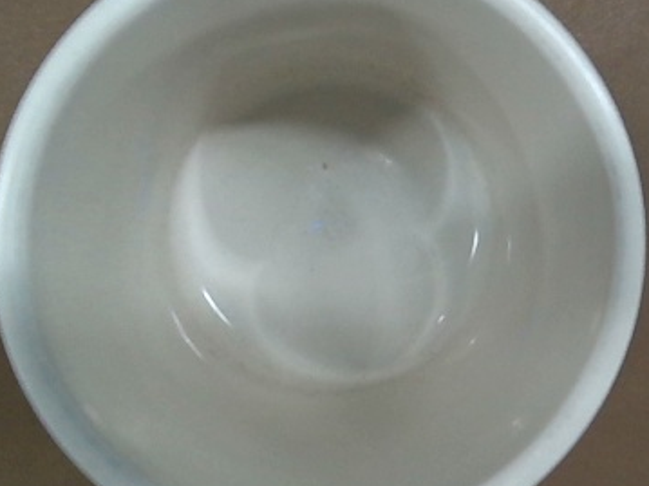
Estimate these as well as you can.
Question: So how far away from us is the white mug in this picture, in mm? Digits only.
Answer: 175

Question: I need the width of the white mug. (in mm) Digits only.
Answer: 96

